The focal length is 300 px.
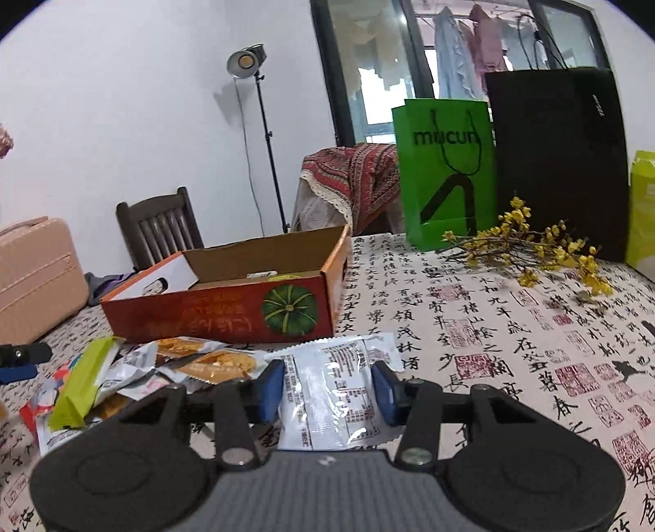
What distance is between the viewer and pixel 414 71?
5.111ft

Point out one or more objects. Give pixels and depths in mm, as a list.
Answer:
- wooden chair [159,229]: 1050 mm
- white snack packet [333,393]: 123 mm
- open orange cardboard box [229,314]: 311 mm
- green paper bag [446,172]: 470 mm
- black bag [556,160]: 358 mm
- lime-green bar [82,384]: 208 mm

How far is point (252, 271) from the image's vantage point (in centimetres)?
54.4

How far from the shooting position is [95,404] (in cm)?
20.6

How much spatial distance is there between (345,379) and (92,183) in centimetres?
107.4

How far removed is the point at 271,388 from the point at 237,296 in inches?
8.20

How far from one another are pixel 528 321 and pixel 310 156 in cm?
116.7

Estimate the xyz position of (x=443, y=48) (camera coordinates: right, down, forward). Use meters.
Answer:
(0.966, -2.092, 1.805)

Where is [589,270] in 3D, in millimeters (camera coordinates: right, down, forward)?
(314, -30, 265)

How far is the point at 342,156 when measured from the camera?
1.17m

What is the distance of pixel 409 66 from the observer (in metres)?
1.56

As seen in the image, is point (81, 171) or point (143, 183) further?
point (143, 183)

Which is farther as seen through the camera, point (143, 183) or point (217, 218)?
point (217, 218)

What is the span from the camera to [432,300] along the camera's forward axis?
1.133 feet

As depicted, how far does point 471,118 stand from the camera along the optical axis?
1.405 ft

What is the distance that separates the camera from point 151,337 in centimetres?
34.9

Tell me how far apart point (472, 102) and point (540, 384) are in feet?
1.59

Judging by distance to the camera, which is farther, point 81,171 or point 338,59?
point 338,59
